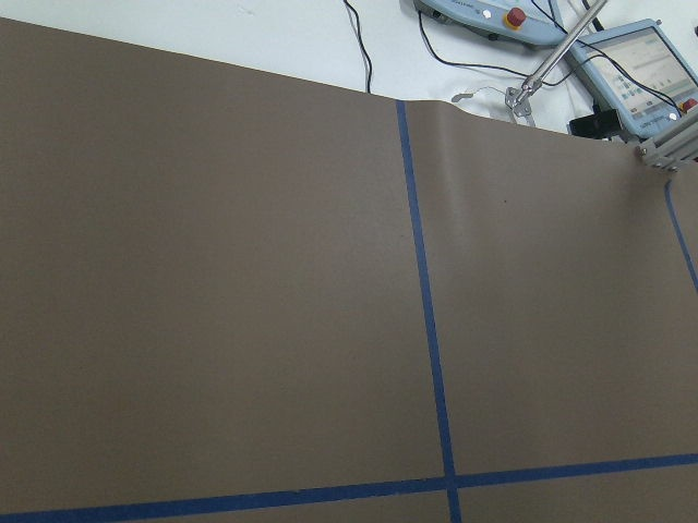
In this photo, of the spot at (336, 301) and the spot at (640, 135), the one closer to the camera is the spot at (336, 301).
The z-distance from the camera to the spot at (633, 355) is 22in.
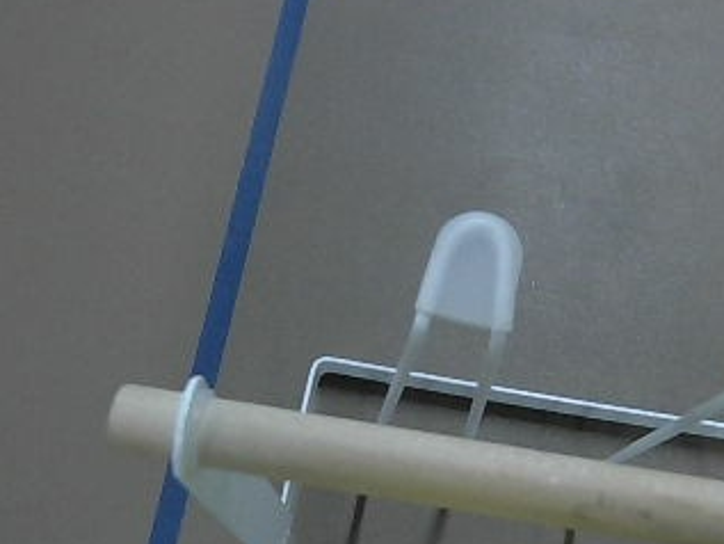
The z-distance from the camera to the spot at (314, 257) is 16in.
